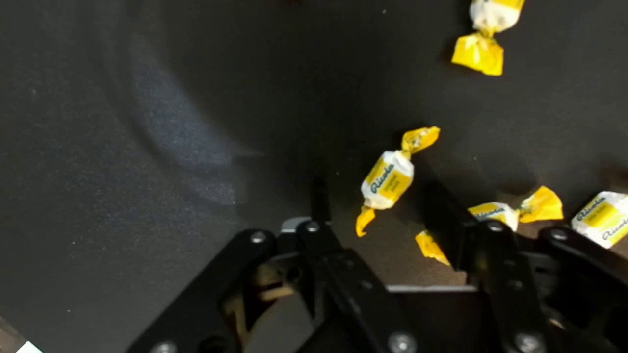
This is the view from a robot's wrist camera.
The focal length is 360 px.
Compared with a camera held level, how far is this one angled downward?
71°.
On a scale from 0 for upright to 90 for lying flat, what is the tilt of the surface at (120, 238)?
90°.
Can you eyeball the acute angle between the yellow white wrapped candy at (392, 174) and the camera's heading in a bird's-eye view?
31°.
